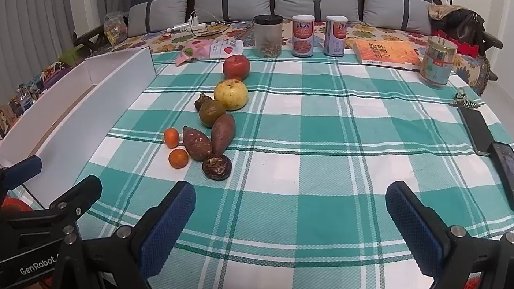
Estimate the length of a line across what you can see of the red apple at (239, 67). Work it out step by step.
Real size ≈ 6.6 cm
Edge pixels: (222, 67), (250, 67)
Size in pixels = 250 − 222 = 28 px
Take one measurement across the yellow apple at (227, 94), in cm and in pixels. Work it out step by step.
Real size ≈ 6.6 cm
Edge pixels: (213, 94), (248, 94)
Size in pixels = 248 − 213 = 35 px
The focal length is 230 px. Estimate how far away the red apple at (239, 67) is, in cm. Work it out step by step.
Distance = focal length × real size ÷ size in pixels = 230 × 6.6 ÷ 28 = 54.2 cm
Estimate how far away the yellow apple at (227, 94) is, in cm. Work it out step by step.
Distance = focal length × real size ÷ size in pixels = 230 × 6.6 ÷ 35 = 43.4 cm
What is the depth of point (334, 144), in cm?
36.2
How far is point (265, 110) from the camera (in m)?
0.438
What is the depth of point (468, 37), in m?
0.989
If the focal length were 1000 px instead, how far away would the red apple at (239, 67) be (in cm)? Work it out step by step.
Distance = focal length × real size ÷ size in pixels = 1000 × 6.6 ÷ 28 = 235.7 cm
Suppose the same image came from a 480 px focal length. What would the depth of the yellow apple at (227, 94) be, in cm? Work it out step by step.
Distance = focal length × real size ÷ size in pixels = 480 × 6.6 ÷ 35 = 90.5 cm
